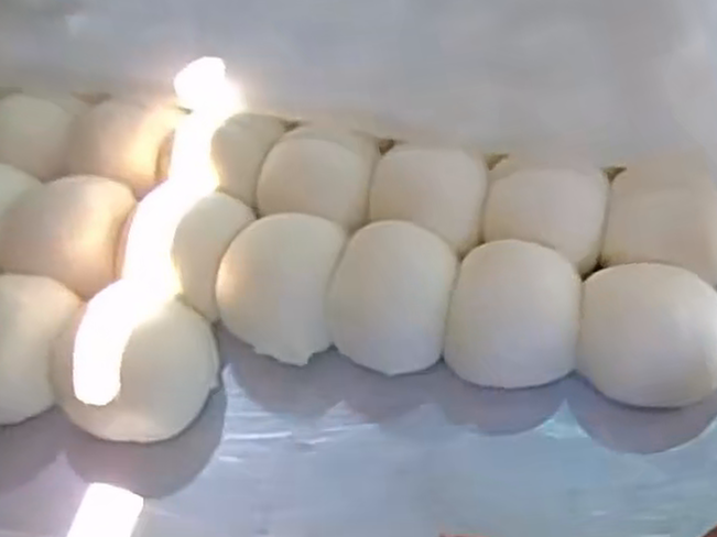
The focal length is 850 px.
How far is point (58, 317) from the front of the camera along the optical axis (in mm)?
618

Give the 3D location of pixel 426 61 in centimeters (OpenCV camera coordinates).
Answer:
(5.9, -17.9, 73.2)

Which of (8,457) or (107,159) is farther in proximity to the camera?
(107,159)

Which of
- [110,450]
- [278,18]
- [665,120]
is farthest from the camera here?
[278,18]

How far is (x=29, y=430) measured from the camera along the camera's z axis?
1.943 feet

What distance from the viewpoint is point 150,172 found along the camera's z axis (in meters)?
0.712

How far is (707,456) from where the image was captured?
54.0 cm

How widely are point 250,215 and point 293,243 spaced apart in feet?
0.175

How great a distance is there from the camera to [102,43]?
81.2cm

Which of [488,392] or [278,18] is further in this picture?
[278,18]

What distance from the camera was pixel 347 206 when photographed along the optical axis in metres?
0.645

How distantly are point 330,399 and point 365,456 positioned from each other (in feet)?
0.153

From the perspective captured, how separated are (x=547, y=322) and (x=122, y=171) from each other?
14.60 inches

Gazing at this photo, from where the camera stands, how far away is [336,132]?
680mm

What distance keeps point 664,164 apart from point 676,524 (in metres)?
0.267

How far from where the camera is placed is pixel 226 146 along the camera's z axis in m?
0.701

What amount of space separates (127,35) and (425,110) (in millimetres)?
309

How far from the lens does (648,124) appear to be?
26.44 inches

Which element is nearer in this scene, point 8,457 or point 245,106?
point 8,457

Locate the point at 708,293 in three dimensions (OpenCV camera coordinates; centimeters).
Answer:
(25.1, 1.8, 59.9)

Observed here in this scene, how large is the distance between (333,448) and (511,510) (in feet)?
0.409

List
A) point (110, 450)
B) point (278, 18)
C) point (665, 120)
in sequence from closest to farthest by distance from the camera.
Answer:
point (110, 450)
point (665, 120)
point (278, 18)

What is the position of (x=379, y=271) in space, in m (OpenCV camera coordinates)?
(0.015, 0.002, 0.613)
